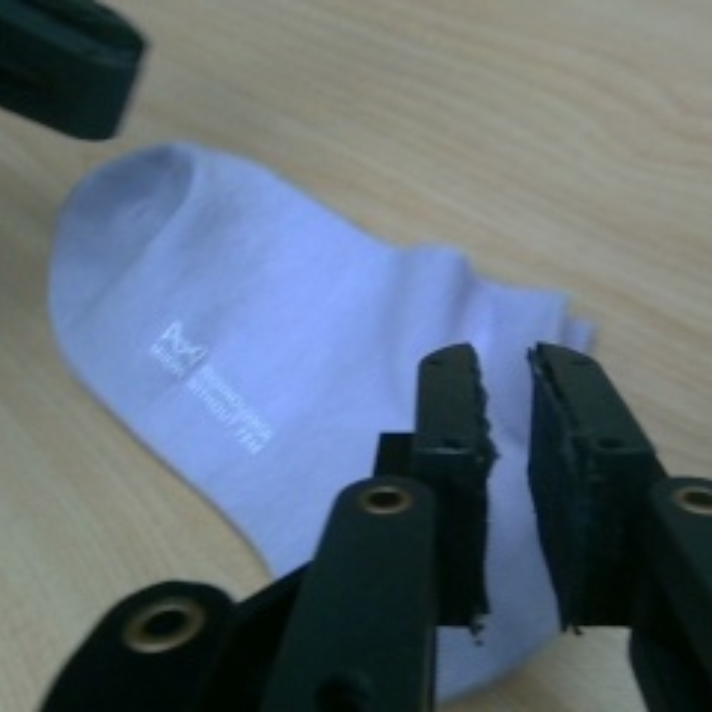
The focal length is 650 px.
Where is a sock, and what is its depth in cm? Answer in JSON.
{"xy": [250, 321], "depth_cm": 17.6}
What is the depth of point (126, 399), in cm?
17.0
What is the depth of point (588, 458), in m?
0.08
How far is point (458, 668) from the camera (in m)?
0.13
